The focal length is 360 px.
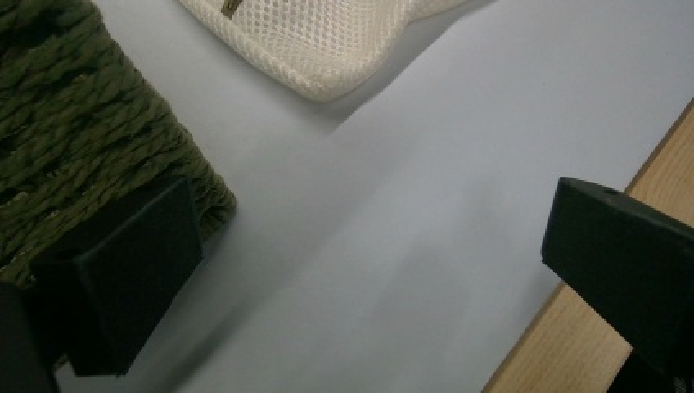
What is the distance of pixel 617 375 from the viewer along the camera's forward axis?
0.11 m

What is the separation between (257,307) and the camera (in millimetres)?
120

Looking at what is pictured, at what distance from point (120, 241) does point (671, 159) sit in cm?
18.4

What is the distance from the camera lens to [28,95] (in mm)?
66

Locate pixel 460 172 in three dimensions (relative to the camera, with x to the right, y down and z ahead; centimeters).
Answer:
(4.5, -0.9, 13.8)

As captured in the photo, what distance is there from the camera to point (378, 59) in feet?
0.53

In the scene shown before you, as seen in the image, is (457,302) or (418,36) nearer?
(457,302)

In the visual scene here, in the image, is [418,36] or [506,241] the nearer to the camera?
[506,241]

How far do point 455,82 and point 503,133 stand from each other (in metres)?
0.03

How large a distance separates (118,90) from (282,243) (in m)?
0.07

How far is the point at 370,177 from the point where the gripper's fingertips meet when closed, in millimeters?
31

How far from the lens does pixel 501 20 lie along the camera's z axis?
172 millimetres

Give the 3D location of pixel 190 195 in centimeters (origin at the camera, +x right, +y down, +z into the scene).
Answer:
(-3.7, 0.0, 8.4)

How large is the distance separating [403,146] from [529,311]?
75mm

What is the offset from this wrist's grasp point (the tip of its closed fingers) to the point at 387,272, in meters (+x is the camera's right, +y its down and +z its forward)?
(0.004, 0.020, 0.010)

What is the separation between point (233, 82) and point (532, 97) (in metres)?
0.13

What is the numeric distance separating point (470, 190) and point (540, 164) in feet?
0.10

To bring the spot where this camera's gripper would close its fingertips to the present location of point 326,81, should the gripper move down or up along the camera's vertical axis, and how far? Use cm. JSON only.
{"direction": "up", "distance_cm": 5.7}

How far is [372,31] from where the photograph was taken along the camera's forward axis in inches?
6.50

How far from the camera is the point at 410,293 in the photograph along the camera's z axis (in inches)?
4.70

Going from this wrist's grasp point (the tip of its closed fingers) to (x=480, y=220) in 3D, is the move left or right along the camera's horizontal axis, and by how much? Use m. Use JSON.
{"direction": "right", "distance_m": 0.039}

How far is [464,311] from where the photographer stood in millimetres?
116

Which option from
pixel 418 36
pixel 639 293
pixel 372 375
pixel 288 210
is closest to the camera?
pixel 639 293

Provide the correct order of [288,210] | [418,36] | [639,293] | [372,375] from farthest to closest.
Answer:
1. [418,36]
2. [288,210]
3. [372,375]
4. [639,293]

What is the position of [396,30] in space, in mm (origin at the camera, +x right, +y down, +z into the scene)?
(24, -78, 165)

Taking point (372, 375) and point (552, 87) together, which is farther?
point (552, 87)

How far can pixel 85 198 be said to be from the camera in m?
0.09
